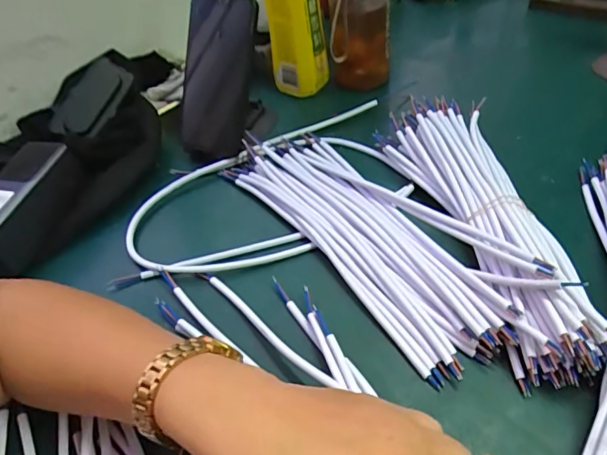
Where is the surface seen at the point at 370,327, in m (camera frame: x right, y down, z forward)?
(0.053, 0.079, 0.362)

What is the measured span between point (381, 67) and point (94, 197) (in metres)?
0.374

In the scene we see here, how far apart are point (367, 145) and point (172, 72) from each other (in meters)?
0.274

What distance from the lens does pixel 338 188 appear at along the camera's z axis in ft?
1.474

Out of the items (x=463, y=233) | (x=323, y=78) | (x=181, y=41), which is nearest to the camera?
(x=463, y=233)

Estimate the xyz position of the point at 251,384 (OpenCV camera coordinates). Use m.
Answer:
(-0.025, 0.076, 0.223)

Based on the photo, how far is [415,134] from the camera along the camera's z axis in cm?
47.7

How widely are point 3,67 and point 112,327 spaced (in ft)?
1.268

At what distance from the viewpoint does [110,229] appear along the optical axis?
46.3 cm

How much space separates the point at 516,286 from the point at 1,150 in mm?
509

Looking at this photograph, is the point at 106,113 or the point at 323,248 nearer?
the point at 323,248

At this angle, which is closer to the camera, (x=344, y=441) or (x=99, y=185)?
(x=344, y=441)

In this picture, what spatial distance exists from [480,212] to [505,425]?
0.165m

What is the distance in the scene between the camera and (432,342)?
335mm

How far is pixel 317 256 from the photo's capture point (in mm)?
414

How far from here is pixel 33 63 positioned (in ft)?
1.668

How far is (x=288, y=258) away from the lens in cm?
41.4

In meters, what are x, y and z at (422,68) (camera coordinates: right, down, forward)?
(0.154, -0.206, 0.591)

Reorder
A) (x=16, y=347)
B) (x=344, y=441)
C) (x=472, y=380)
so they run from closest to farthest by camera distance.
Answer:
(x=344, y=441) → (x=16, y=347) → (x=472, y=380)

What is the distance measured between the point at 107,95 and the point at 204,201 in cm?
16.7

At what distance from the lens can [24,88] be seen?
20.53 inches

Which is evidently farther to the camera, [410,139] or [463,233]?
[410,139]

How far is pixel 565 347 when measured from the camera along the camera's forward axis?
28.7 cm
